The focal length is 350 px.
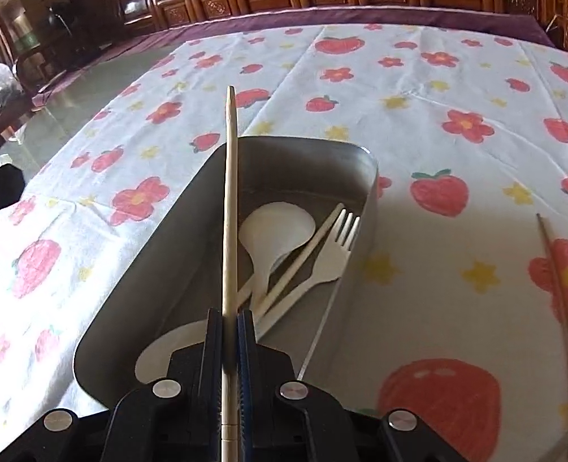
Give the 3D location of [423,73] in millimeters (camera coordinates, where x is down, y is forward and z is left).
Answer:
(-195, 385, -183)

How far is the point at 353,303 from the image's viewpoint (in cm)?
21.2

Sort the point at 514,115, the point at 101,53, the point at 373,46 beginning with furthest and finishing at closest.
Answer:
the point at 101,53 → the point at 373,46 → the point at 514,115

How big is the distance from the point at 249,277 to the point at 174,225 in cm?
6.3

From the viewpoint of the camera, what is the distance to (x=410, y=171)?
0.279 metres

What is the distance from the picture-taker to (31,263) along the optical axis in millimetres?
301

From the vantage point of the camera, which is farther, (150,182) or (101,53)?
(101,53)

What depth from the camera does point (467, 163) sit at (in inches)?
10.70

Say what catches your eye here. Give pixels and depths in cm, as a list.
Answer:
- pale fork (336, 250): 22.8 cm
- grey metal tray (141, 284): 20.3 cm

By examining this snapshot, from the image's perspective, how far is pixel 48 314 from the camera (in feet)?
0.819

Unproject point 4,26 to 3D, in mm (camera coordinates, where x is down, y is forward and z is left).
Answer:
(-1116, 1147, 1410)

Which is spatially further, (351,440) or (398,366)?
(398,366)

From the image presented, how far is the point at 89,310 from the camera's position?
0.805 feet

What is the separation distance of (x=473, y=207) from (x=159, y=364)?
0.247 m

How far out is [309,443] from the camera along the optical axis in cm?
6.3

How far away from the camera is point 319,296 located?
22.1cm

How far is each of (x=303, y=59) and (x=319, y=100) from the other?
13.7cm

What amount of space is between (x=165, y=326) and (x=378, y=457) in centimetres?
19.0
